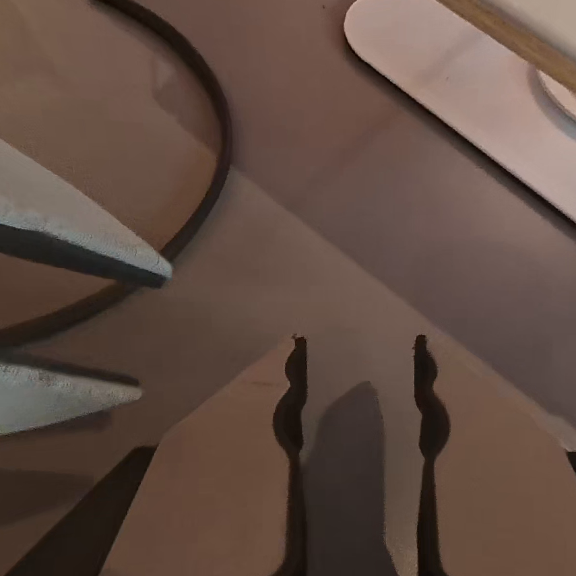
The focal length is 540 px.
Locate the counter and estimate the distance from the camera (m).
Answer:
(416, 277), 0.199 m

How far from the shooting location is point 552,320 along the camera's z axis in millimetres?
188

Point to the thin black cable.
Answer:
(225, 138)

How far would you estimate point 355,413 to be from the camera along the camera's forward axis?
0.553 feet

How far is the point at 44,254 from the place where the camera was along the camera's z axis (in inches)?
3.81

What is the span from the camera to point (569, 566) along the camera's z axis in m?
0.063

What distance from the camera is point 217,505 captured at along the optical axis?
0.261 ft

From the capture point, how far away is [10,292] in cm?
19.4
